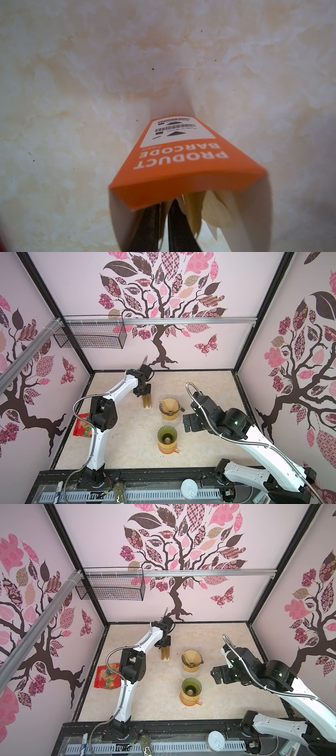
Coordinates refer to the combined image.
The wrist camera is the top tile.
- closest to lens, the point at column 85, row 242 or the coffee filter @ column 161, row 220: the coffee filter @ column 161, row 220
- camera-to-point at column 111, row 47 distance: 147 millimeters
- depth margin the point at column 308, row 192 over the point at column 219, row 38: 30 millimeters
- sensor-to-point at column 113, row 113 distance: 160 millimeters
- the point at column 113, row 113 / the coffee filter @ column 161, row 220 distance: 120 millimeters
